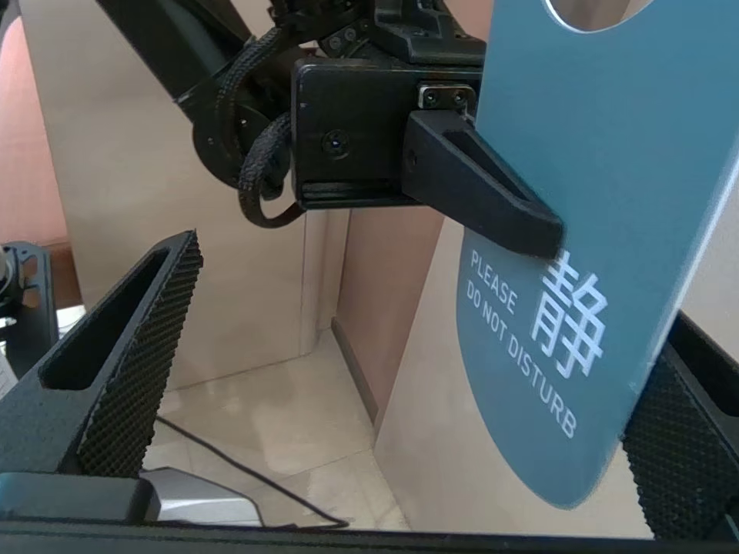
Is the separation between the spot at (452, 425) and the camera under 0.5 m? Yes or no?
No
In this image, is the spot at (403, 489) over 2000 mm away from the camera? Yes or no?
No
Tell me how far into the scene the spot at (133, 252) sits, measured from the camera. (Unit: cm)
It's roughly 76.4 cm from the lens.
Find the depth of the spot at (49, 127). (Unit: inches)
About 23.0 in.
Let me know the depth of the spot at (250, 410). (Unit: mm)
Around 1049 mm.
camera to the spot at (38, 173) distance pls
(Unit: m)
Its depth is about 0.821 m.
